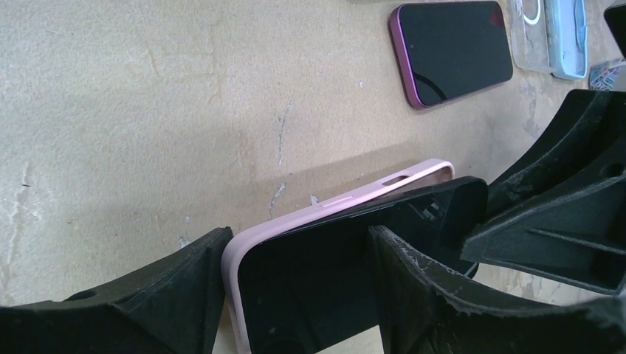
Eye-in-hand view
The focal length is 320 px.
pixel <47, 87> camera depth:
12 centimetres.
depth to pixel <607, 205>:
16 centimetres.
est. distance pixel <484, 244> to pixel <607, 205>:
6 centimetres.
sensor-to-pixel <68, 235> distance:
12 centimetres.
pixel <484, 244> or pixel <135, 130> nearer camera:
Pixel <135, 130>.
